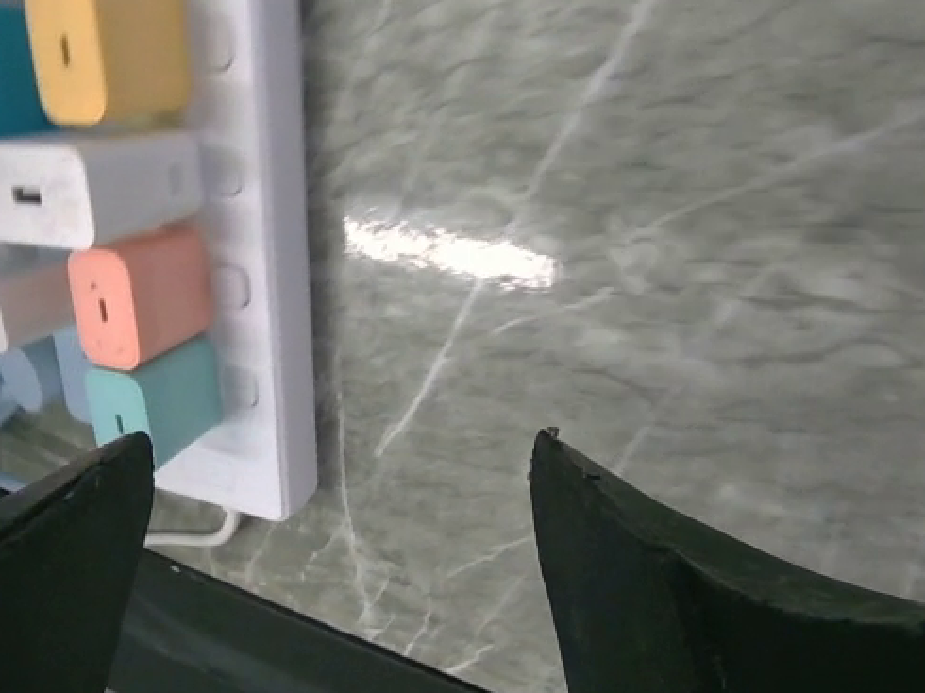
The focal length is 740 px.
**Which side of the yellow plug near (108, 34) is its far side from the gripper, left or right, as the camera sees it?**
left

**Which of the gripper's sides, right or left, faces the yellow plug near (108, 34) from the wrist camera's view?**
left

**Pulling the white plug near (67, 191) toward the side edge of the photo it's closest to: left or right?**
left

